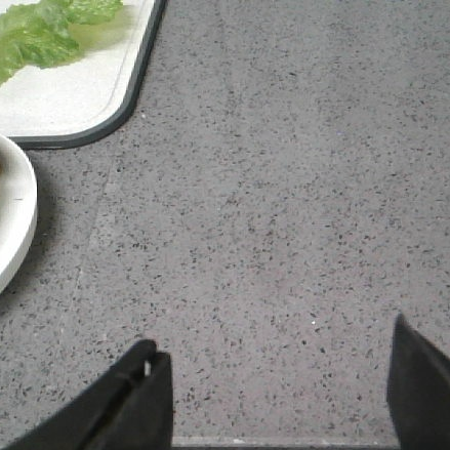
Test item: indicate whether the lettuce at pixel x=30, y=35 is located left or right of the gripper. left
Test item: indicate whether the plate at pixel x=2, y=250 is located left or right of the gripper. left
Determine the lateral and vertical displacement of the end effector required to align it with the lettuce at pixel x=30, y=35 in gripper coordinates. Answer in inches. 7.6 in left, 3.0 in up
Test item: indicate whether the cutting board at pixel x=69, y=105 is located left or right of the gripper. left
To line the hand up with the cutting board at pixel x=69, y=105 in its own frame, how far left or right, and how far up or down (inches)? 5.9 in left, 1.1 in up
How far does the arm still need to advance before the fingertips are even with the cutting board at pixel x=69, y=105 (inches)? 11.1 in
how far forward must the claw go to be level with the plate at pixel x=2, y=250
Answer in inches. 6.7 in
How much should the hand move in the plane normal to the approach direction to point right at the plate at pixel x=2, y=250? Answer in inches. 6.2 in left, 1.6 in down
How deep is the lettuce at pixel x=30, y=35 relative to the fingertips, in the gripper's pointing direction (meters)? 0.335 m
